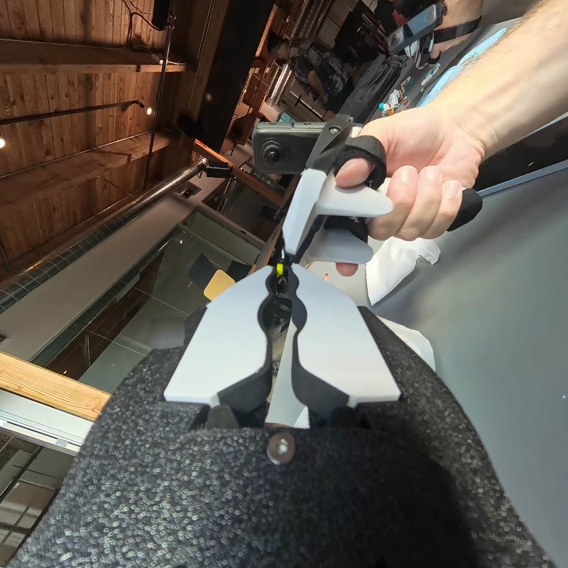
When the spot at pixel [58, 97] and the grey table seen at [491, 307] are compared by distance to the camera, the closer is the grey table seen at [491, 307].
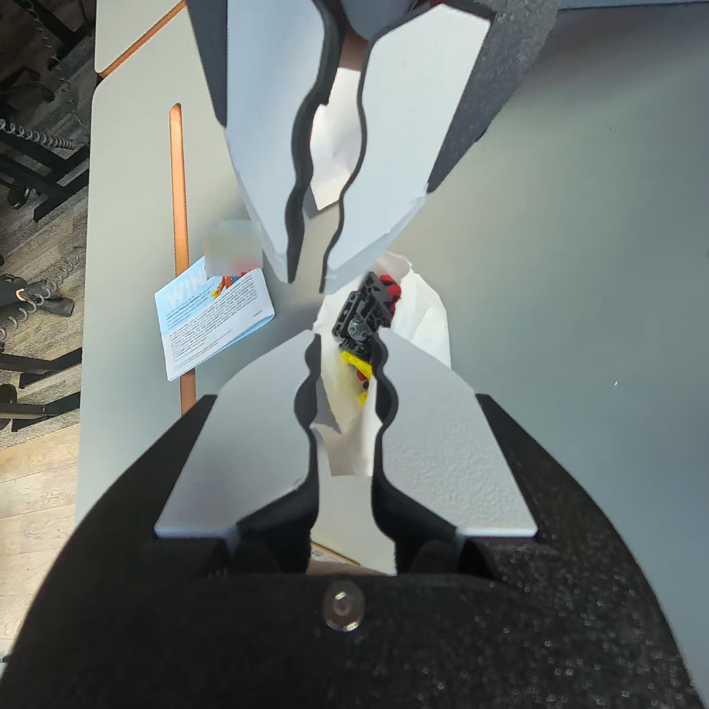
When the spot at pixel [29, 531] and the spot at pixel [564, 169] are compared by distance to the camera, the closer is the spot at pixel [564, 169].
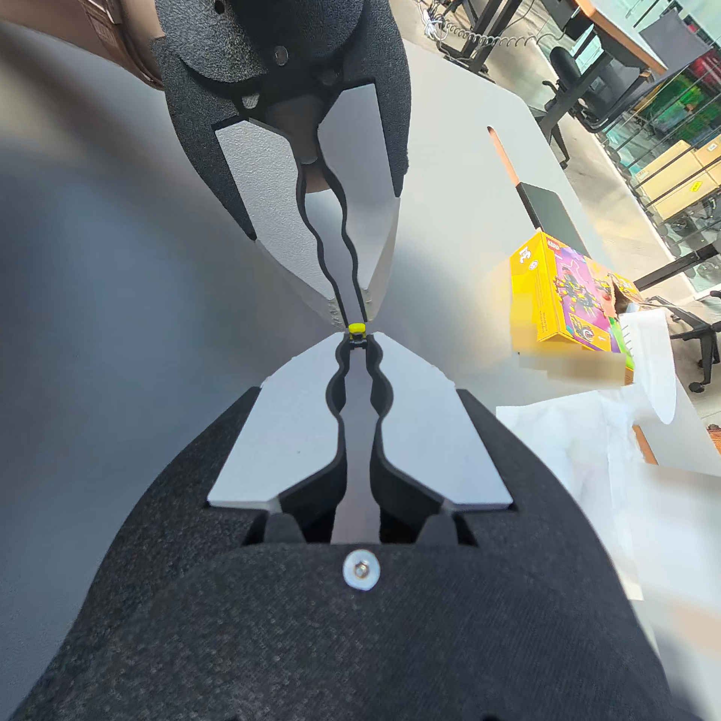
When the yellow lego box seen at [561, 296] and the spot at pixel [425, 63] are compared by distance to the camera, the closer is the yellow lego box seen at [561, 296].
